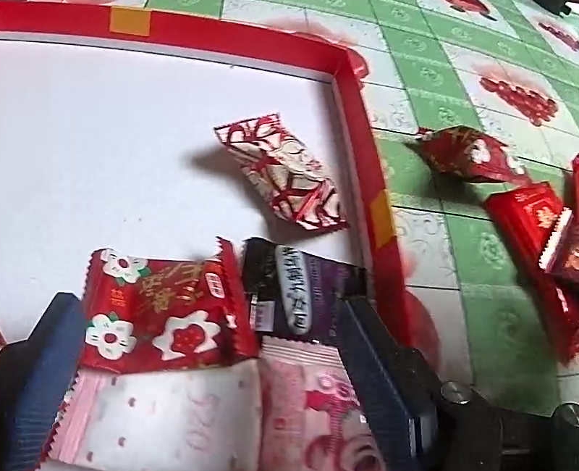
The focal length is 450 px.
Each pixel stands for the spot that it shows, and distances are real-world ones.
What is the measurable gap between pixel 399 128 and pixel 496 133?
0.09m

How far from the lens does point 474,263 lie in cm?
22.8

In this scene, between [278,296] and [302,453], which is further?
[278,296]

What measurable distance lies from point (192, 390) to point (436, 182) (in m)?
0.18

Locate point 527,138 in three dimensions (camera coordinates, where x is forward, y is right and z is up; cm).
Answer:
(30.8, 19.0, 6.9)

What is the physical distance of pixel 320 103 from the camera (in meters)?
0.26

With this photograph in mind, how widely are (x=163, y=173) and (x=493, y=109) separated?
0.26 metres

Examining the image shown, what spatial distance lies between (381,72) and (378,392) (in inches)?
10.48

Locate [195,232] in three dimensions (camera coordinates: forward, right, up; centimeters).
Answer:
(18.9, -4.0, 0.1)

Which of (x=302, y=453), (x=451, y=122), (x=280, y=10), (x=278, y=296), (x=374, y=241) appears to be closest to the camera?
(x=302, y=453)

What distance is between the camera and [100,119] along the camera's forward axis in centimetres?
20.9

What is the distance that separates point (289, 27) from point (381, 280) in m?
0.22

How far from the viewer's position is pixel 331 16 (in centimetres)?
34.1

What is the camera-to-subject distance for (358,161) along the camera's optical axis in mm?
226

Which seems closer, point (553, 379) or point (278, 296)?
point (278, 296)

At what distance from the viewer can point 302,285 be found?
0.16 m

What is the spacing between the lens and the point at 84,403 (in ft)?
0.41

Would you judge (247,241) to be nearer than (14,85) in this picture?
Yes

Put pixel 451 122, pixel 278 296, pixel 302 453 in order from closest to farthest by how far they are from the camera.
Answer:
pixel 302 453, pixel 278 296, pixel 451 122

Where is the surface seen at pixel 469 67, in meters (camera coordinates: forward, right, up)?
(0.348, 0.162, 0.140)

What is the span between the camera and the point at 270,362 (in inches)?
5.85

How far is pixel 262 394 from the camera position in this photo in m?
0.14

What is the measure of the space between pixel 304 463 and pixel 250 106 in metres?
0.19
